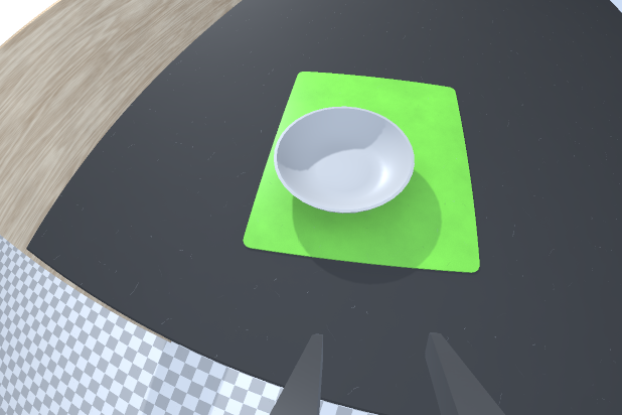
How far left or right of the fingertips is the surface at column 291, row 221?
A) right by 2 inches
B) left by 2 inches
B
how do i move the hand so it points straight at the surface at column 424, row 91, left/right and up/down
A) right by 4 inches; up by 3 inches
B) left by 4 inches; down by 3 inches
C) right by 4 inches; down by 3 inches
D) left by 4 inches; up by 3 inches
A
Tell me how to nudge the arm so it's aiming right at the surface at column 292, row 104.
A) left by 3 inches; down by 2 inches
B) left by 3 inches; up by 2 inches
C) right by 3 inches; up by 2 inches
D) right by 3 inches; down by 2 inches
B
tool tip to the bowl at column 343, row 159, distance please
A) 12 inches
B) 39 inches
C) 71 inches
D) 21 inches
A
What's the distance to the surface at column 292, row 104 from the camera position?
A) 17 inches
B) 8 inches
A
